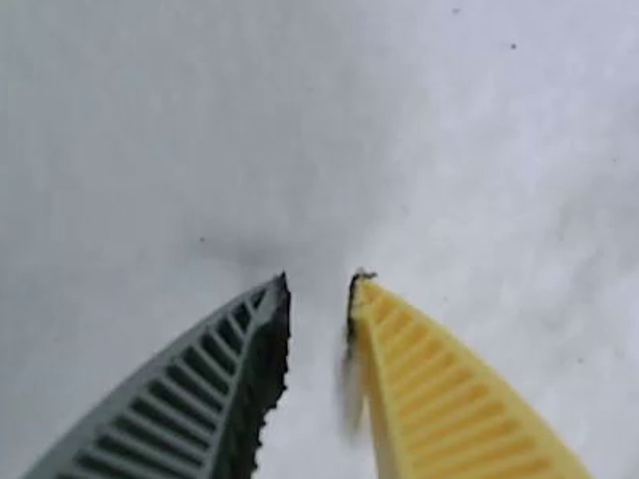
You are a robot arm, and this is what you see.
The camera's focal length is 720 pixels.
(1) Please compute the straight-line distance between the surface at (x=176, y=32) and the surface at (x=146, y=251).
Solution: 4 centimetres
(2) Please compute the straight-line distance between the surface at (x=412, y=396) and the surface at (x=502, y=42).
Solution: 7 centimetres
(3) Please compute the straight-line distance between the surface at (x=288, y=449) and the surface at (x=120, y=192).
Solution: 6 centimetres
